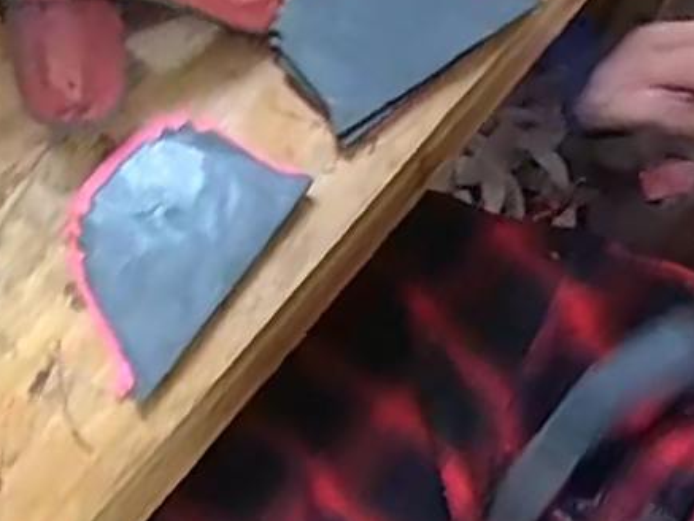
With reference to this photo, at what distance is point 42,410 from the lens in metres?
0.44

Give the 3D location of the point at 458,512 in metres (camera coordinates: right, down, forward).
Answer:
(0.062, 0.140, 0.540)

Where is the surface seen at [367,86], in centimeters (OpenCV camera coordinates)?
(1.0, -8.7, 48.8)

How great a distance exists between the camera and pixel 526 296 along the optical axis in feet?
2.08

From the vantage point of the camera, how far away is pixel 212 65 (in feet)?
1.68

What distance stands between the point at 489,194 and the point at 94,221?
63.1 cm

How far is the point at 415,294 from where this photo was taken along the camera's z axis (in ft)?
2.08

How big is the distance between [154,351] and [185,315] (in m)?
0.02

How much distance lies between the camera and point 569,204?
1037mm

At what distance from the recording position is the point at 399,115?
488 mm

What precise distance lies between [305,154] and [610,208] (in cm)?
62.9

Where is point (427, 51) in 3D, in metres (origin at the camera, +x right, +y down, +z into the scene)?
(0.041, -0.106, 0.494)

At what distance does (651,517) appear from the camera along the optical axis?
0.43 m

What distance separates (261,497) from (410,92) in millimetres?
229

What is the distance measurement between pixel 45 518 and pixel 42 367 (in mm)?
69

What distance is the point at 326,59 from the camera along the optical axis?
1.605ft

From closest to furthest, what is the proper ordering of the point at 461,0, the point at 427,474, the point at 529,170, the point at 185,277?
the point at 185,277 → the point at 461,0 → the point at 427,474 → the point at 529,170

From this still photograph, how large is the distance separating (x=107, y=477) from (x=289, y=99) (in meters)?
0.21

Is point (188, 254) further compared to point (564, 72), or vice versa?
point (564, 72)

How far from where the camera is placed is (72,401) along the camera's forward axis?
0.44m

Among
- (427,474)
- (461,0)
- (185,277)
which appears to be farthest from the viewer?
(427,474)

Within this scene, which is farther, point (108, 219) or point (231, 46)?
point (231, 46)
